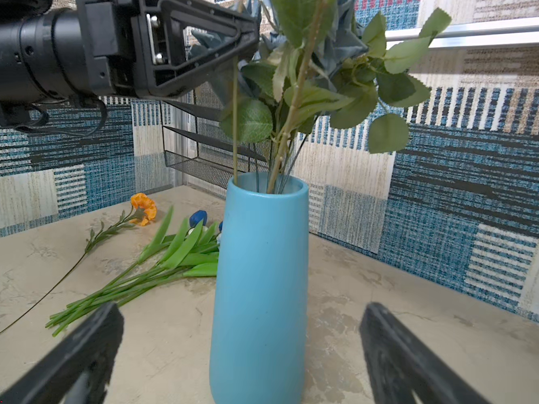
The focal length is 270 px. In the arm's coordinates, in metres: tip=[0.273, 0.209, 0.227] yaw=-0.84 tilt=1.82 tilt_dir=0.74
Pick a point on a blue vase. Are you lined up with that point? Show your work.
Blue vase: pixel (258, 284)
Where the gripper would land if it went straight down: below the picture
Gap right in the picture ~ 0.019 m
Gap up in the picture ~ 0.116 m
Picture right, in the arm's axes = (cos(yaw), sin(yaw)) = (cos(-0.84), sin(-0.84)) = (0.667, -0.745)
Picture up, in the arm's axes = (-sin(yaw), cos(yaw)) = (0.745, 0.667)
Move = gap right * picture right + gap up * picture up = 0.019 * (0.667, -0.745) + 0.116 * (0.745, 0.667) = (0.099, 0.063) m
Target = tip + move = (0.273, 0.209) + (0.099, 0.063) = (0.372, 0.272) m
Length of the move = sqrt(0.099**2 + 0.063**2) = 0.117 m
Lined up (within 0.02 m)? 0.117 >= 0.02, so no
